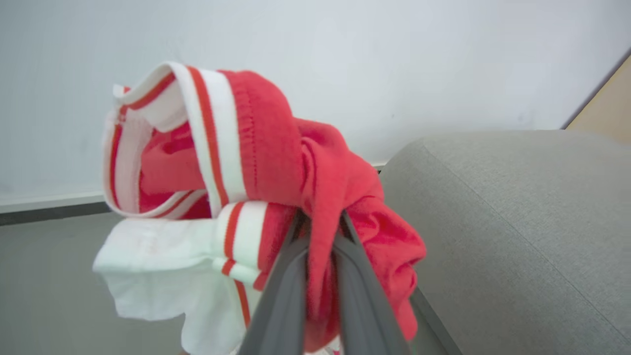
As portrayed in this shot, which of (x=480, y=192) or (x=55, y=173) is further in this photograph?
(x=55, y=173)

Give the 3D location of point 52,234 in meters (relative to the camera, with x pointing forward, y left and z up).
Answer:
(0.518, 0.597, -0.105)

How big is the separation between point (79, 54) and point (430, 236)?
2.295 ft

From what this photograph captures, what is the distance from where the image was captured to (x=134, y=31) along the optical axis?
0.390 meters

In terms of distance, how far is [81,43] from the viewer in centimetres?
37.2

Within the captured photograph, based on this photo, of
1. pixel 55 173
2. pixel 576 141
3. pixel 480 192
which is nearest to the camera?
pixel 480 192

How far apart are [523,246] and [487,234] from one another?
4.9 centimetres

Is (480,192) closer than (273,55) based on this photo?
Yes

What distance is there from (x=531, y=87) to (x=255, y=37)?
3.522 feet

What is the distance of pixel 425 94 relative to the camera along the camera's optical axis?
0.742 metres

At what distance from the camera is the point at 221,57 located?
0.469 metres

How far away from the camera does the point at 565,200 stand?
38.7 cm

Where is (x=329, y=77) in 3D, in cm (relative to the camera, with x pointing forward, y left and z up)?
(58.3, -3.4, 27.2)

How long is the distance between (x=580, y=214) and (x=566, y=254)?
0.327ft

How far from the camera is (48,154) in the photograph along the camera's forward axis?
1.502ft

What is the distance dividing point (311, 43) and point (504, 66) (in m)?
0.702

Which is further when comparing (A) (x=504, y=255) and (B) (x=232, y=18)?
(B) (x=232, y=18)

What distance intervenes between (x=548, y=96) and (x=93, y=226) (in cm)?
169.4

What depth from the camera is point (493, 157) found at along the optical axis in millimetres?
460

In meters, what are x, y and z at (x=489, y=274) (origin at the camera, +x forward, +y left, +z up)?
(0.370, -0.275, -0.136)

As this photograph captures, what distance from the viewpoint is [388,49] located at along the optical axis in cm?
58.9

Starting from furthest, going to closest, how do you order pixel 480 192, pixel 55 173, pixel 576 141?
pixel 576 141
pixel 55 173
pixel 480 192

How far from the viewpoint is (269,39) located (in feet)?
1.568
